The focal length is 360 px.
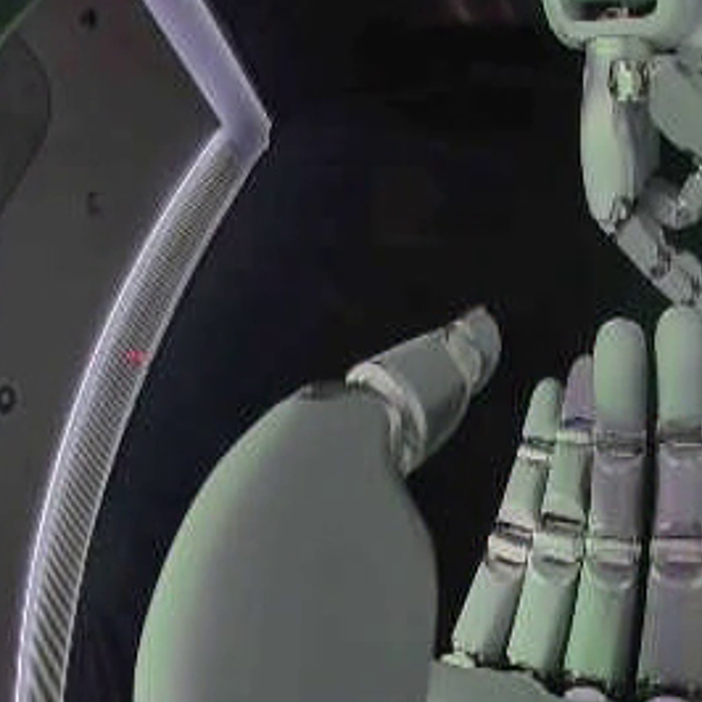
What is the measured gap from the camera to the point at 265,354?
1.02 m

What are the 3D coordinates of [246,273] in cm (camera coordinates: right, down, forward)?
(-36.3, -22.2, 124.4)

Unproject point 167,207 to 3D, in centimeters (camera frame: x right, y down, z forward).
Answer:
(-76.1, -49.4, 139.4)

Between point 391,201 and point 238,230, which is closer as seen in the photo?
point 391,201

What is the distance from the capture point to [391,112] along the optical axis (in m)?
1.24

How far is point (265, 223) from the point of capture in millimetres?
1336

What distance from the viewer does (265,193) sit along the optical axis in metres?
1.44

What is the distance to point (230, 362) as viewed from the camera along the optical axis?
1082mm

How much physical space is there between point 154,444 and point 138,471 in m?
0.10

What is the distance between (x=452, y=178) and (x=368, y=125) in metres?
0.50

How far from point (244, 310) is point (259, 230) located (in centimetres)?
30.2

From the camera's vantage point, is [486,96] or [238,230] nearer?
[486,96]

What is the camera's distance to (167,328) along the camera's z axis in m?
1.37

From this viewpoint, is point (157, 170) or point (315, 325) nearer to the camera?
point (315, 325)

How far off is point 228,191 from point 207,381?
0.82 metres

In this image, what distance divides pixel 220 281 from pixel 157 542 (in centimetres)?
74.7

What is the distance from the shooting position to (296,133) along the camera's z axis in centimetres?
156.3

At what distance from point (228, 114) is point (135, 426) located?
3.737 ft

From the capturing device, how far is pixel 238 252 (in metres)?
1.34

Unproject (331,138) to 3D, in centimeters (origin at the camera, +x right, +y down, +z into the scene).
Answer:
(-10.0, -67.6, 137.6)

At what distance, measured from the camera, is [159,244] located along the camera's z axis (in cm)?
136.6
